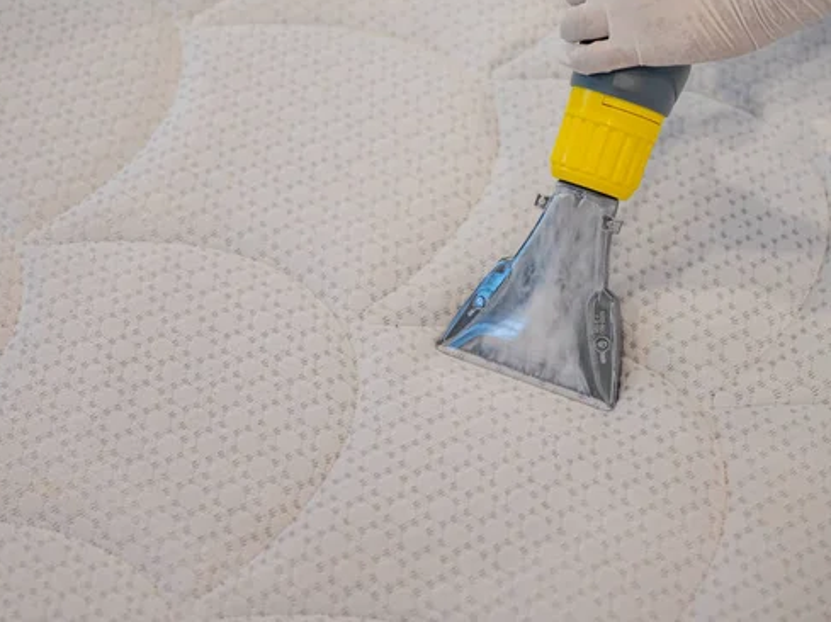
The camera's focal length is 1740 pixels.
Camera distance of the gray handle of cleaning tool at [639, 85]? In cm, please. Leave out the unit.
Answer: 101.7
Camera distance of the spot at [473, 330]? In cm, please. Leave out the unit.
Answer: 103.9
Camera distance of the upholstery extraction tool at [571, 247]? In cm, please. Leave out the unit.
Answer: 103.6
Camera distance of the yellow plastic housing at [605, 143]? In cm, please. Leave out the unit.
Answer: 100.9
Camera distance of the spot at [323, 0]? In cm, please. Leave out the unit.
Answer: 120.3
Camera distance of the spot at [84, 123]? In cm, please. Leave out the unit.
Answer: 114.0
